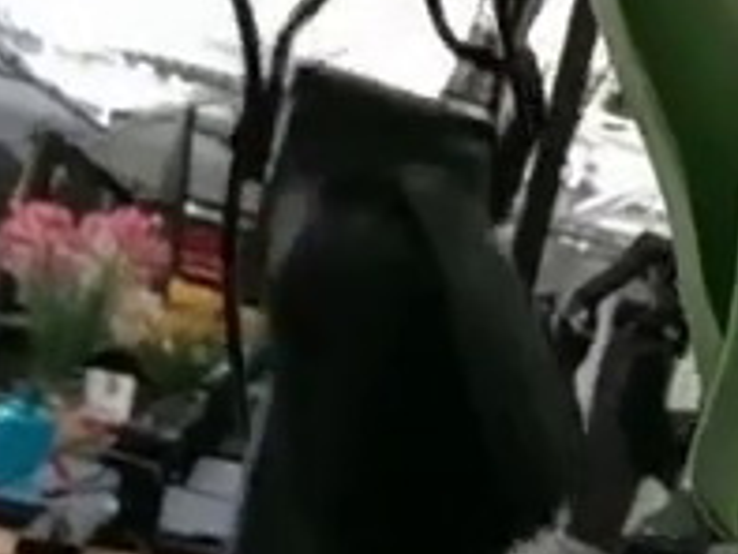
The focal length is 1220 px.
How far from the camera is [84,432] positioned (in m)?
1.74

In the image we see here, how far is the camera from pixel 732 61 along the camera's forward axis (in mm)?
104

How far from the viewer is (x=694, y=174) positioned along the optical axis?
0.10m

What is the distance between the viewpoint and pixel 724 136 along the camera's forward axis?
0.338 ft

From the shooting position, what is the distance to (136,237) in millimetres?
1901
